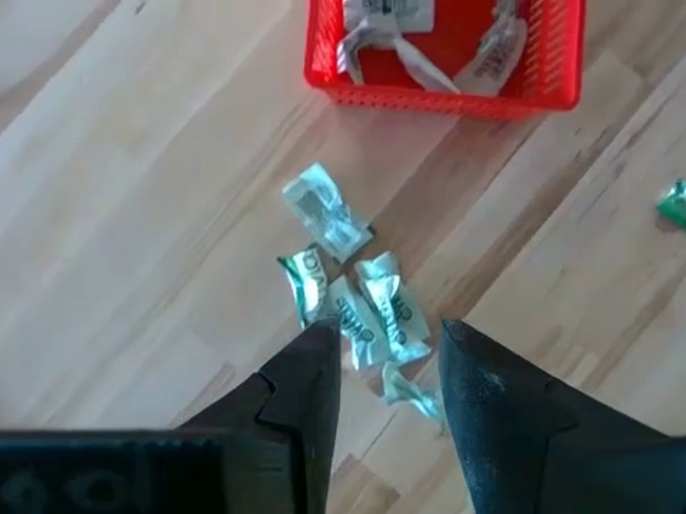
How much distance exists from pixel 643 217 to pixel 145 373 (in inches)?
13.59

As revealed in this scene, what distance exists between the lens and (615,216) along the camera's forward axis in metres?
0.30

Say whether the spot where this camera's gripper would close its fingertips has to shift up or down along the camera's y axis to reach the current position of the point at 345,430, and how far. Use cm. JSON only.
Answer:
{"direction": "down", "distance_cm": 9.2}

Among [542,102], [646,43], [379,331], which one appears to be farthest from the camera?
[646,43]

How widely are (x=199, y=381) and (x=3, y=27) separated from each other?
266 millimetres

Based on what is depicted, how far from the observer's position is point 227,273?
0.990 feet

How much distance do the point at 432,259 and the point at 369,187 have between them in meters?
0.06

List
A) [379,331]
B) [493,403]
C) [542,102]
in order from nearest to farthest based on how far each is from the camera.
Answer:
1. [493,403]
2. [542,102]
3. [379,331]

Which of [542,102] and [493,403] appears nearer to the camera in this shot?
[493,403]

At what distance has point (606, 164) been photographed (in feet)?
1.00

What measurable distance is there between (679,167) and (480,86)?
5.79 inches

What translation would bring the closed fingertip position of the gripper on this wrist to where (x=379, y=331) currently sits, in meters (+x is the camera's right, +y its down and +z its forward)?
(0.010, 0.027, 0.178)

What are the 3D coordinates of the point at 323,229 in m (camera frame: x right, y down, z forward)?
(-0.012, -0.018, 0.301)

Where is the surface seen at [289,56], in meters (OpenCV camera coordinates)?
(-0.035, -0.133, 0.307)

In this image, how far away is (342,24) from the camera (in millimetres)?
302

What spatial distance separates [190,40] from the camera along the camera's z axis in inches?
12.10

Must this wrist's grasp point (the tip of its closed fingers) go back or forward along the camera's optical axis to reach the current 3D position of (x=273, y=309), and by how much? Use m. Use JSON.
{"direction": "forward", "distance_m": 0.192}

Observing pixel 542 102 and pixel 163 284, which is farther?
pixel 163 284

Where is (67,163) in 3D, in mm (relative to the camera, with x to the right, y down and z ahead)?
(-179, -61, 304)

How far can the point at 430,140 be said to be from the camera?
0.31 metres

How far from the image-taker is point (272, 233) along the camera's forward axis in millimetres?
303

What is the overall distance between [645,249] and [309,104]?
0.24m

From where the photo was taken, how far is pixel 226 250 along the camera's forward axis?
30.2cm

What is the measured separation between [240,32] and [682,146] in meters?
0.31

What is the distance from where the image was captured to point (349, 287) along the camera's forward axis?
0.969 feet

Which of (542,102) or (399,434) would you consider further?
(399,434)

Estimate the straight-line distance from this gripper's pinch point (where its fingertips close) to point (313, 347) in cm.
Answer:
2.8
